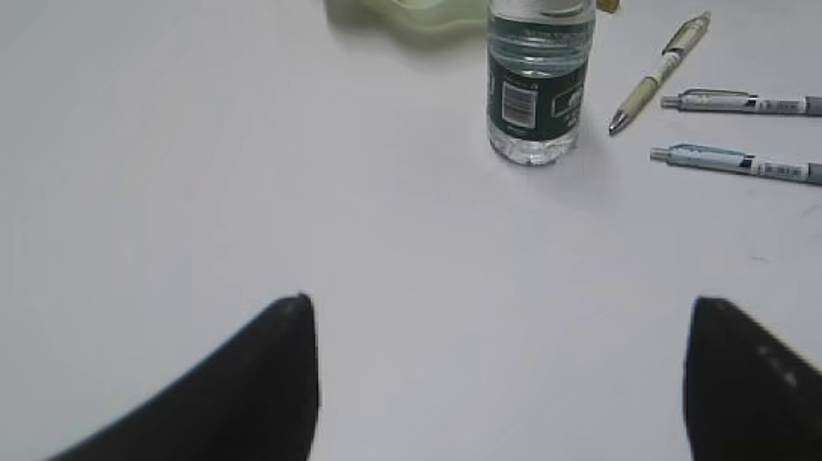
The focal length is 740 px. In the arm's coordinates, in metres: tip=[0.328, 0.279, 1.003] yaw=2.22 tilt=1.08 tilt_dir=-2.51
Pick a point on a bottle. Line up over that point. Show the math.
Bottle: pixel (542, 42)
Spot straight below the gripper: below the image
Offset right in the image ≈ 0.031 m
Offset up in the image ≈ 0.244 m
Image right, in the arm's axes = (cos(yaw), sin(yaw)) = (cos(2.22), sin(2.22)) = (-0.605, 0.797)
Image up, in the arm's axes = (-sin(yaw), cos(yaw)) = (-0.797, -0.605)
Move = offset right × image right + offset up × image up = 0.031 × (-0.605, 0.797) + 0.244 × (-0.797, -0.605) = (-0.213, -0.123) m
New position = tip + move = (0.328, 0.279) + (-0.213, -0.123) = (0.115, 0.156) m
Distance to move = √((-0.213)² + (-0.123)²) = 0.246 m
Lined up before moving (within 0.02 m)? 0.246 ≥ 0.02, so no
